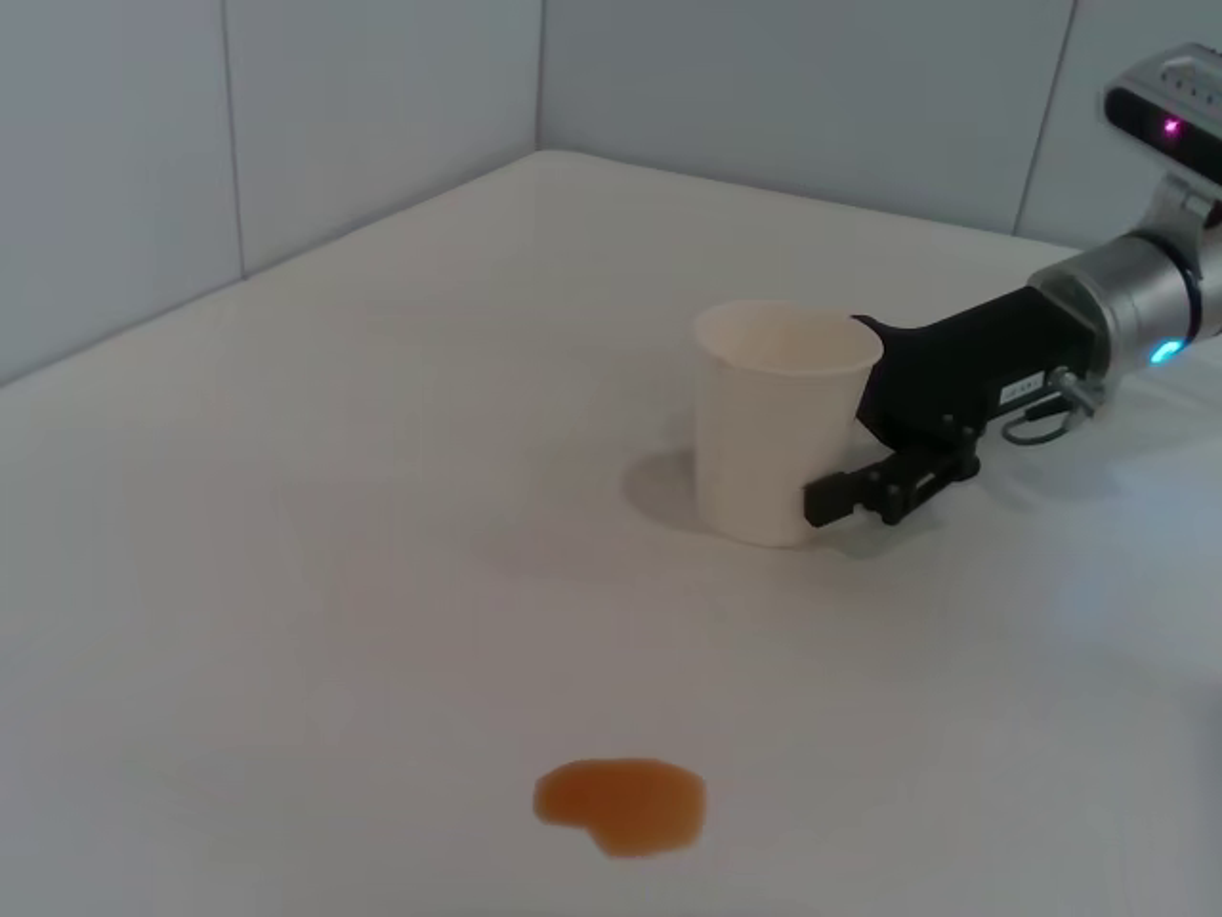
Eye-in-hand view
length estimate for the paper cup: 9.5 centimetres
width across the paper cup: 6.1 centimetres
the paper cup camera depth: 42.0 centimetres
